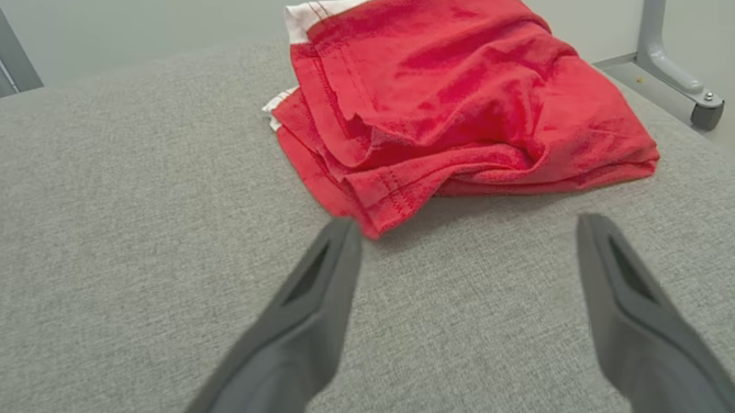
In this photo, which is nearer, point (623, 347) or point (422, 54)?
point (623, 347)

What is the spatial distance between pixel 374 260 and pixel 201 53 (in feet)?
0.976

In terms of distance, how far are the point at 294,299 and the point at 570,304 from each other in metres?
0.158

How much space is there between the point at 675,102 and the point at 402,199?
3.093 feet

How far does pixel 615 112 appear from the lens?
0.258 m

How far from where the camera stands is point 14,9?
68.0 centimetres

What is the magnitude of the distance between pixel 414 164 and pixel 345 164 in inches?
1.32

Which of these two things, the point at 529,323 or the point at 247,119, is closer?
the point at 529,323

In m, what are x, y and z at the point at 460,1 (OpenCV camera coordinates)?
(0.054, -0.119, 0.305)

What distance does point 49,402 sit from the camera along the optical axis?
0.213m

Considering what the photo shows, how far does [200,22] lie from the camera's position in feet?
2.437

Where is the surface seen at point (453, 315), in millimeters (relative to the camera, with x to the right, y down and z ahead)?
(35, 44, 217)

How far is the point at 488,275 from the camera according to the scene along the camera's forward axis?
0.228m

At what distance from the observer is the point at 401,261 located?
9.40 inches

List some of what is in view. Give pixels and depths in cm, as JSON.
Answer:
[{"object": "metal frame leg", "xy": [675, 76], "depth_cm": 91.1}]

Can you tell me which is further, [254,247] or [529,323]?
[254,247]

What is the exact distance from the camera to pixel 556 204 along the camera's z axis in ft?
0.830

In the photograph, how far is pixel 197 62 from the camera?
1.441 feet
